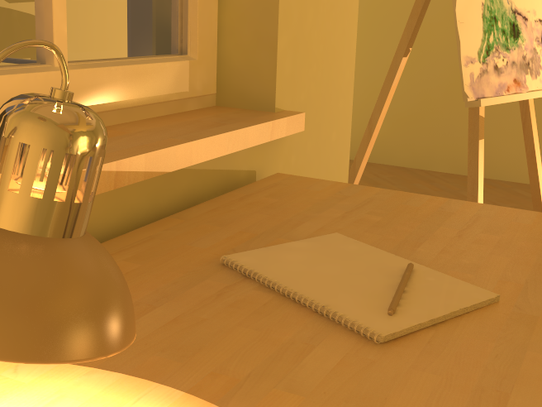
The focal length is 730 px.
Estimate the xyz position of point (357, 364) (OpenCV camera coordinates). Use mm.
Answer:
(86, 159, 730)

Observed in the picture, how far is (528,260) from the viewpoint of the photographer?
1.04 metres

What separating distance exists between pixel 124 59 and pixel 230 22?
33cm

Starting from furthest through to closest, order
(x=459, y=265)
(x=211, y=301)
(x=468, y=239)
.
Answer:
(x=468, y=239) → (x=459, y=265) → (x=211, y=301)

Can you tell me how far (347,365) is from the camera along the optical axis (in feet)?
2.39

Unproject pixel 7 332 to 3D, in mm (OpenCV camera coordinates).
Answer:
(-122, 59, 353)

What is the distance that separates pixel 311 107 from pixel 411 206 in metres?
0.50

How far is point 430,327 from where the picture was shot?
2.68 feet

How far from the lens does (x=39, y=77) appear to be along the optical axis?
3.69ft

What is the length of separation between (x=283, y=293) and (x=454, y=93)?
4.16 metres

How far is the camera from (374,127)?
143 inches

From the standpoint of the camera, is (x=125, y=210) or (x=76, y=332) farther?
(x=125, y=210)

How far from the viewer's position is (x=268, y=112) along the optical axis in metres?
1.55

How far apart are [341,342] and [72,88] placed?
660 mm

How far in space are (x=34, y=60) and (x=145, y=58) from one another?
0.26 metres

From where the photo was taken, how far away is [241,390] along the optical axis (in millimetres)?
678

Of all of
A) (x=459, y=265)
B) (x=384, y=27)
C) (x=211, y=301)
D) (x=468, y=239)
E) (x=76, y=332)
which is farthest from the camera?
(x=384, y=27)

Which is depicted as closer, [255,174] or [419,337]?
[419,337]

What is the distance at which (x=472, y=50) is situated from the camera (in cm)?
281

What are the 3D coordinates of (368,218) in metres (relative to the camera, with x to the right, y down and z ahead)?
(0.17, 0.03, 1.23)

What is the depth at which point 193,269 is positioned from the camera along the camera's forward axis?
0.98 meters

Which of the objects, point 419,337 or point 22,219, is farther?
point 419,337

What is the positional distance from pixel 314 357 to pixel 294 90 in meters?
0.97
